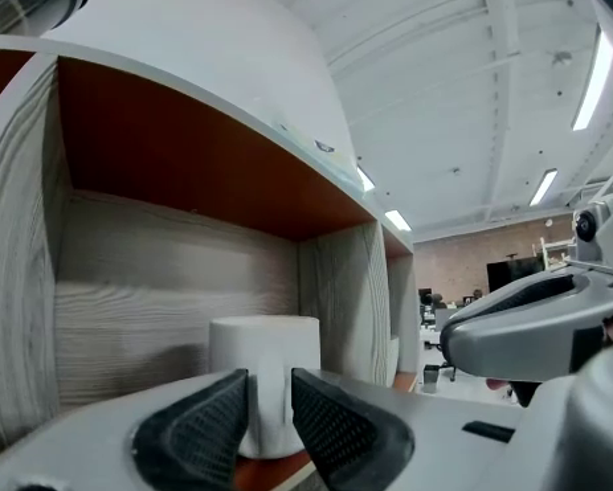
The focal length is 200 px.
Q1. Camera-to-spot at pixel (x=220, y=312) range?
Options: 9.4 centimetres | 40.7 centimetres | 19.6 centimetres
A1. 19.6 centimetres

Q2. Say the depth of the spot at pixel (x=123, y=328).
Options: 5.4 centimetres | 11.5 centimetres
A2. 11.5 centimetres

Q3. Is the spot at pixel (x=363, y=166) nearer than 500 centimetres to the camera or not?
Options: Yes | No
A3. Yes

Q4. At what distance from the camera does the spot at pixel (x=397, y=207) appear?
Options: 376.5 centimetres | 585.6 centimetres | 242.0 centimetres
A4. 376.5 centimetres

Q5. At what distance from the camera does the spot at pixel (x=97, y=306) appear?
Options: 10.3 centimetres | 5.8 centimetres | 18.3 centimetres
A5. 10.3 centimetres

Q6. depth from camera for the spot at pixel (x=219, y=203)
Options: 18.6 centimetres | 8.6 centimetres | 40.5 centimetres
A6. 18.6 centimetres

